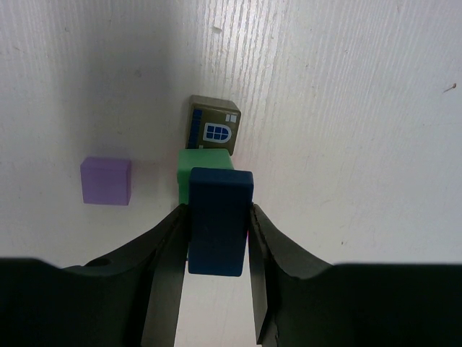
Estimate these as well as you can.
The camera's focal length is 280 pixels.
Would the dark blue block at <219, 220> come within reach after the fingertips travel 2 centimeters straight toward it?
yes
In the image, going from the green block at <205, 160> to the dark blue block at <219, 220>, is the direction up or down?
down
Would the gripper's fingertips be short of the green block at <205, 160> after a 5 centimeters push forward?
no
